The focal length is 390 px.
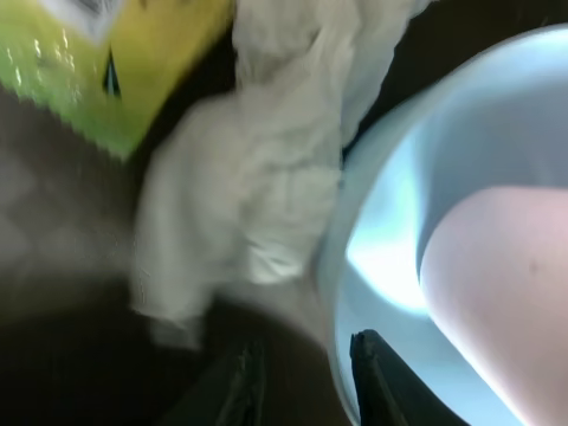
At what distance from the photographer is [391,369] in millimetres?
70

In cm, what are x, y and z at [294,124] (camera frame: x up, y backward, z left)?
(2.5, -10.9, -0.3)

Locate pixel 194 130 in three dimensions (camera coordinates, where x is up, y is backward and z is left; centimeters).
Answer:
(2.3, -10.9, 2.5)

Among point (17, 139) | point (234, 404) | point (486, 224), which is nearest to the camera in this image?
point (234, 404)

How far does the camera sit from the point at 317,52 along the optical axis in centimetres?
10.5

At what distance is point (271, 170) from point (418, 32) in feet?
0.220

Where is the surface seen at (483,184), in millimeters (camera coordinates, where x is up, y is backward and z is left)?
(11, -140, -75)

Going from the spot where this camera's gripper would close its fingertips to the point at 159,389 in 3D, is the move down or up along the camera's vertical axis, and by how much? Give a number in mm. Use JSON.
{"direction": "down", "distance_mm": 24}

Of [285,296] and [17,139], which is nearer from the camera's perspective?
[17,139]

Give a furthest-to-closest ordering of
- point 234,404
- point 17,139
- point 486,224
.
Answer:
point 486,224 > point 17,139 > point 234,404

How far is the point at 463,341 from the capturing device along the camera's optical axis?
0.122 meters

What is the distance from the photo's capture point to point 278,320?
0.431 ft

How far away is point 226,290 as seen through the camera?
127mm

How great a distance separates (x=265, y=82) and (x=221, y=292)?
0.219ft

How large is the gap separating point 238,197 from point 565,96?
0.124 metres

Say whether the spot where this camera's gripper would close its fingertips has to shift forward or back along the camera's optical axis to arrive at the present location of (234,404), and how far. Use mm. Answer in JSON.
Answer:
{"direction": "back", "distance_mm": 27}

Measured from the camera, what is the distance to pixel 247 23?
0.104m

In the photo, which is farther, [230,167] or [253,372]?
[230,167]

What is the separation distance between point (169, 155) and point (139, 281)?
39mm

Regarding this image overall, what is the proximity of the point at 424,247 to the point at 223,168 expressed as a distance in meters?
0.083

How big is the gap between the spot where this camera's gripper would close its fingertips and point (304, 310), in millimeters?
39

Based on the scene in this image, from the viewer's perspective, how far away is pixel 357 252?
134 millimetres

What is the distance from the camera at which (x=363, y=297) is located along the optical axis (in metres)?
0.136

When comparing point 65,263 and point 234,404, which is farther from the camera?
point 65,263

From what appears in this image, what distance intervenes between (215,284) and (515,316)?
89 mm

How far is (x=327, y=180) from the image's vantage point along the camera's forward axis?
0.116 m

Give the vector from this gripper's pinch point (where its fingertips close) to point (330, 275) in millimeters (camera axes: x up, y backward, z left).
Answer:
(13, -34, -12)
